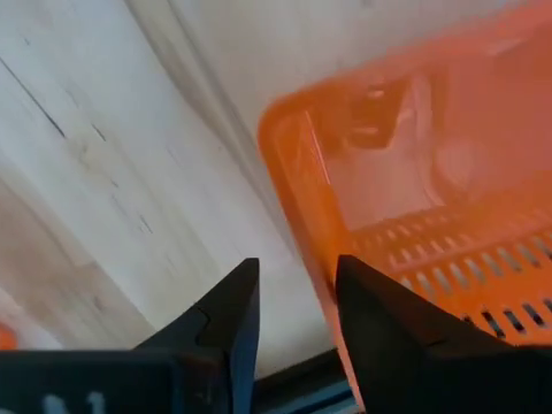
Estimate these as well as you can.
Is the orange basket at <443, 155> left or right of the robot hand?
My answer: right.
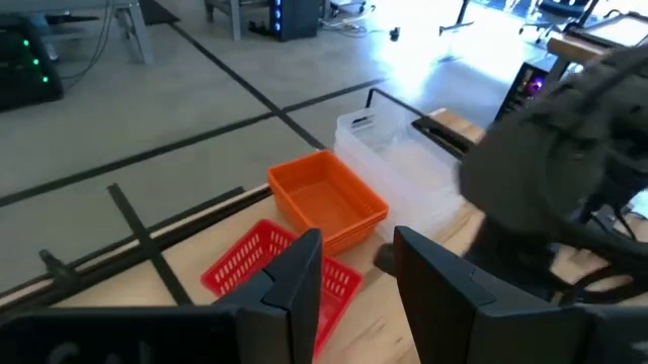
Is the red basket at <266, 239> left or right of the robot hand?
My answer: left.
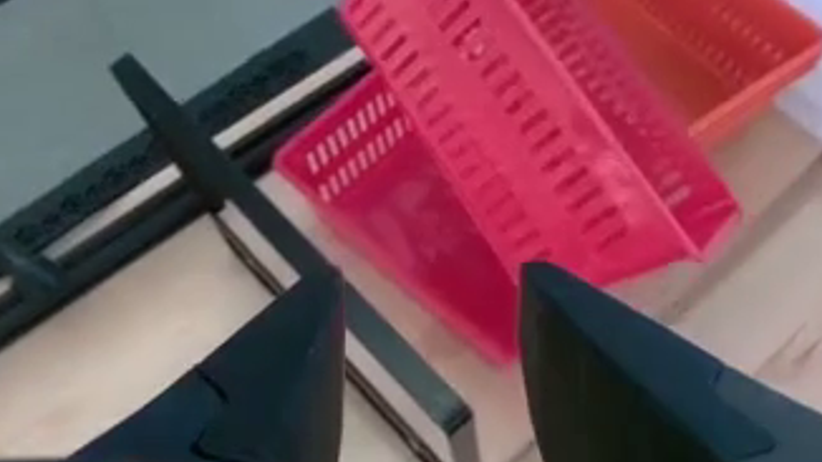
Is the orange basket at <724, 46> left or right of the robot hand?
My answer: right.
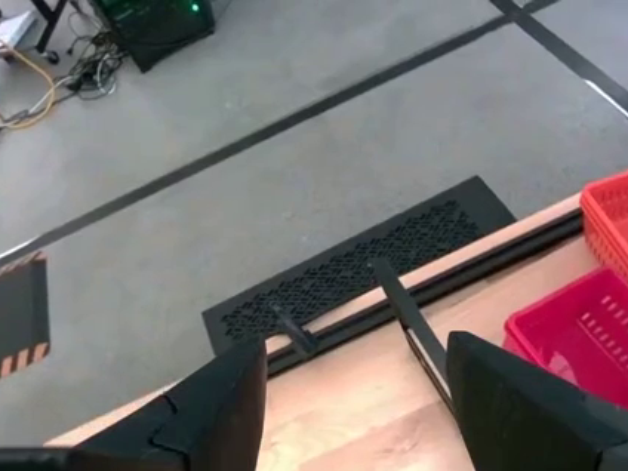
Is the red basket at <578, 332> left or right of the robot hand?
My answer: right.
